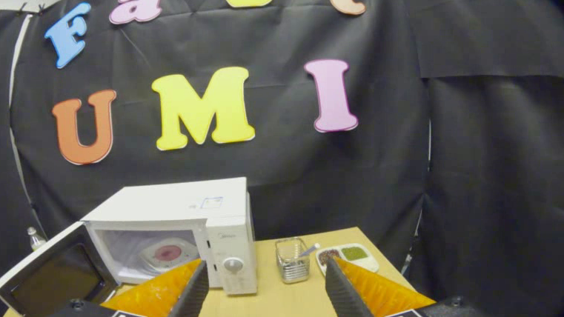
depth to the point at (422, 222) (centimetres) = 103.8
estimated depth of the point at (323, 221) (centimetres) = 95.0
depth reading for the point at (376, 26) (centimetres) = 83.6
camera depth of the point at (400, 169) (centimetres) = 96.1
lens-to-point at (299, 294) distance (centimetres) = 49.4
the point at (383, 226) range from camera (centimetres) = 100.8
